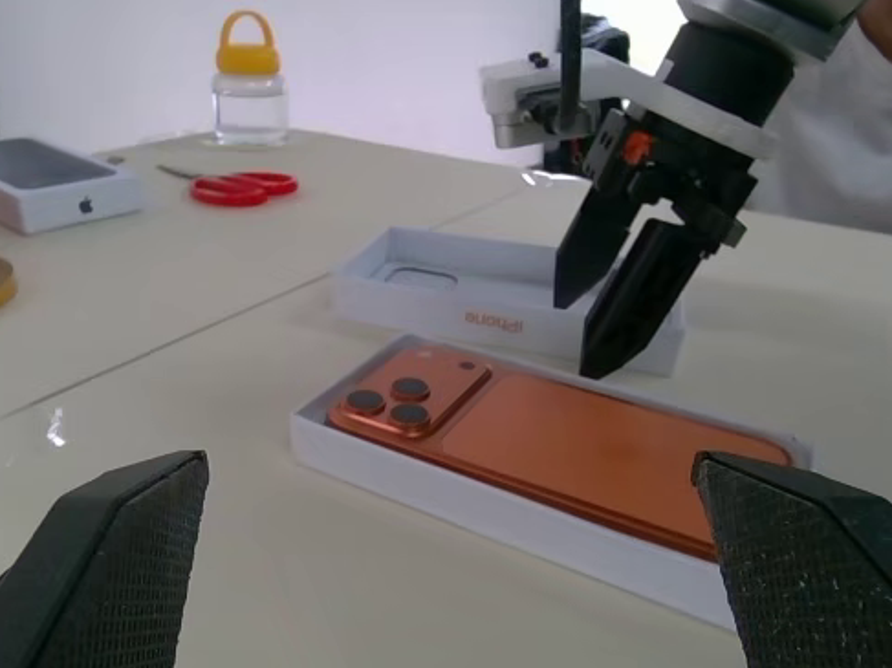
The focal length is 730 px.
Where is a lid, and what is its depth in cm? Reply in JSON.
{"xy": [240, 59], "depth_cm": 69.8}
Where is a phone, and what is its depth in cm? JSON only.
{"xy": [601, 458], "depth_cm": 24.4}
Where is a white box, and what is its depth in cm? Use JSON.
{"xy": [684, 582], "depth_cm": 20.6}
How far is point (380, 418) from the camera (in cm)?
26.1
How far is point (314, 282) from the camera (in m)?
0.42
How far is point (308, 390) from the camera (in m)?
0.32
